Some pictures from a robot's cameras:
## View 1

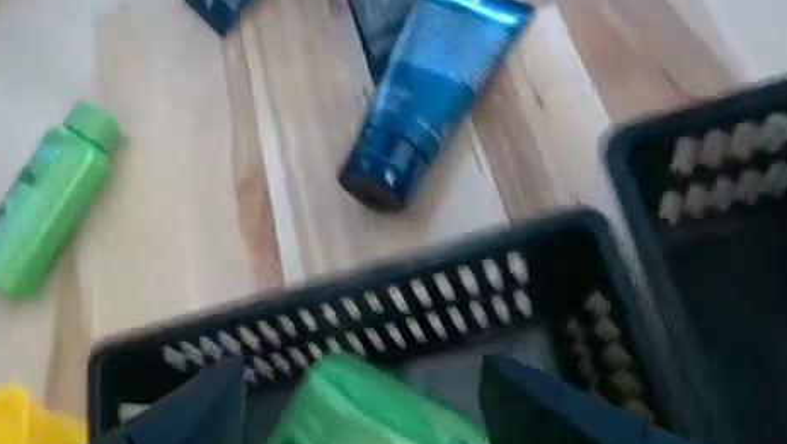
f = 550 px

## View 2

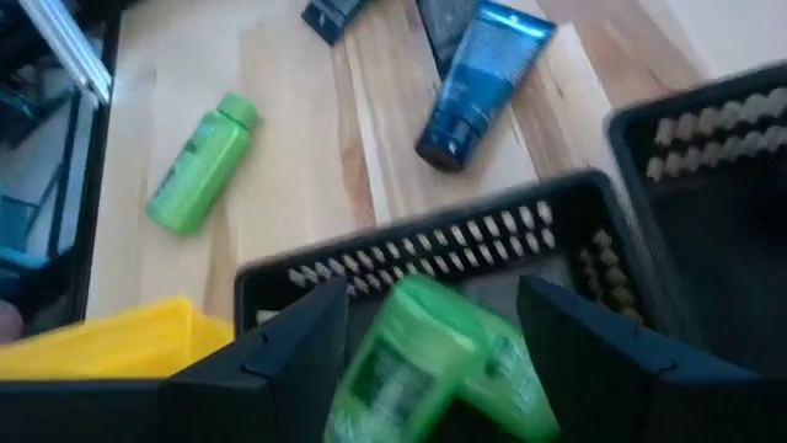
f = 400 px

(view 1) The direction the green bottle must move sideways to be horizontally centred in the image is right.
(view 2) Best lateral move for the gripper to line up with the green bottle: left.
